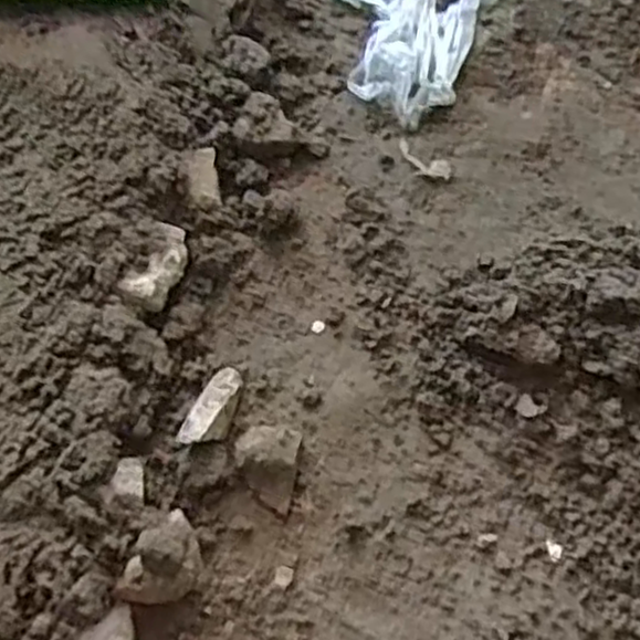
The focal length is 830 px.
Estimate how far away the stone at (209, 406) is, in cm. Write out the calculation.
Edge pixels: (231, 367), (191, 446)
Real size ≈ 6.5 cm
Size in pixels = √((231 − 191)² + (446 − 367)²) = 89 px
Distance from the camera = focal length × real size / size in pixels = 830 × 6.5 / 89 = 60.6 cm
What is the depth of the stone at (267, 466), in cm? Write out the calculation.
Edge pixels: (279, 425), (279, 517)
Real size ≈ 6.6 cm
Size in pixels = 517 − 425 = 92 px
Distance from the camera = focal length × real size / size in pixels = 830 × 6.6 / 92 = 59.5 cm
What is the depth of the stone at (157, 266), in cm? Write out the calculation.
Edge pixels: (182, 228), (135, 306)
Real size ≈ 7.0 cm
Size in pixels = √((182 − 135)² + (306 − 228)²) = 91 px
Distance from the camera = focal length × real size / size in pixels = 830 × 7.0 / 91 = 63.8 cm
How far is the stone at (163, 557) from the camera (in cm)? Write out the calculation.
Edge pixels: (170, 511), (170, 603)
Real size ≈ 6.2 cm
Size in pixels = 603 − 511 = 92 px
Distance from the camera = focal length × real size / size in pixels = 830 × 6.2 / 92 = 55.9 cm
